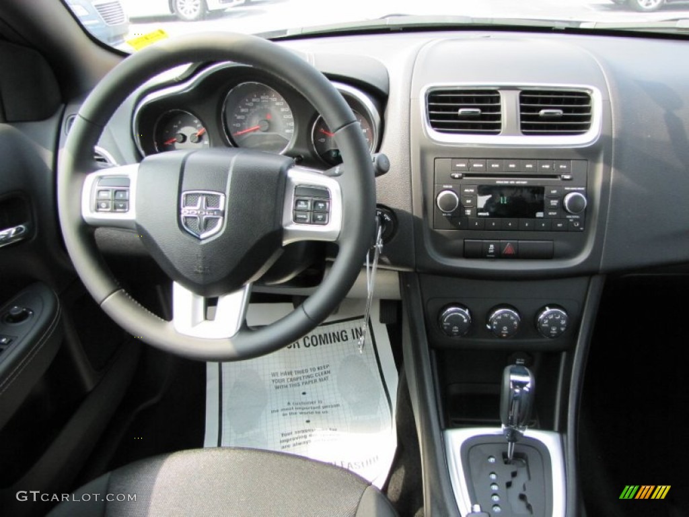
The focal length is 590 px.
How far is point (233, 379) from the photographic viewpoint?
5.71 feet

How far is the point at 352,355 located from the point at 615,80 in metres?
1.01

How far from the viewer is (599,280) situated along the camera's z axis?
4.17ft

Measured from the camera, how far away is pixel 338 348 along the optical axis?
176cm

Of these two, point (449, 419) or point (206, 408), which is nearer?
point (449, 419)

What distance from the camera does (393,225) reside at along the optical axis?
48.4 inches

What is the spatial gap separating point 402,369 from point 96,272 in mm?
995

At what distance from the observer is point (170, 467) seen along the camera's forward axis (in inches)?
44.4

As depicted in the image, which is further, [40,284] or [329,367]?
[329,367]

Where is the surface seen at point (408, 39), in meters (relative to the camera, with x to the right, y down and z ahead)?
(0.15, -0.52, 1.40)

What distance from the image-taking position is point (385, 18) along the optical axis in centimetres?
141

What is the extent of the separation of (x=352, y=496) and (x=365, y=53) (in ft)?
3.04

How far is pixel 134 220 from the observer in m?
0.97

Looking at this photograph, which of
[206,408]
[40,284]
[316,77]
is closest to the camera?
[316,77]

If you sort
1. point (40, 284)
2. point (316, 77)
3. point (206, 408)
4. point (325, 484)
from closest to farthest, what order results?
point (316, 77) → point (325, 484) → point (40, 284) → point (206, 408)

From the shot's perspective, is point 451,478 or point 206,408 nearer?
point 451,478

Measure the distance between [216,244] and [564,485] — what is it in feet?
2.92

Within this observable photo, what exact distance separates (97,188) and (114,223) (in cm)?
7

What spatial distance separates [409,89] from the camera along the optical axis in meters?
1.20

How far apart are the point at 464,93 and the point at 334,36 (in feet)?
1.41

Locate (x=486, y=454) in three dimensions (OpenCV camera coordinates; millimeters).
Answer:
(313, 429, 1294)

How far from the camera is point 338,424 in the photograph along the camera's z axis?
1.61 meters

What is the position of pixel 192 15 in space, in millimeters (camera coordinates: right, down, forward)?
(-371, -590, 1434)
